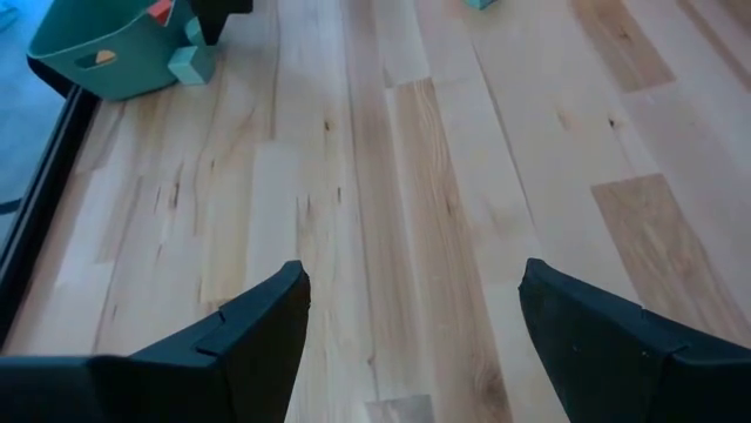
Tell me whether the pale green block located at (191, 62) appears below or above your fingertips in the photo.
The pale green block located at (191, 62) appears above the fingertips in the photo.
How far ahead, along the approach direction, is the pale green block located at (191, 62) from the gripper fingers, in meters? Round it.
Estimated 0.35 meters.
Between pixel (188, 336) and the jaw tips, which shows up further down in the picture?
Pixel (188, 336) is further down in the picture.
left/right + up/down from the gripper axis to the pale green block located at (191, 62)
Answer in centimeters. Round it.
To line the gripper up with the pale green block located at (191, 62) in its own frame, it should move 22 centimeters to the left and 7 centimeters up.
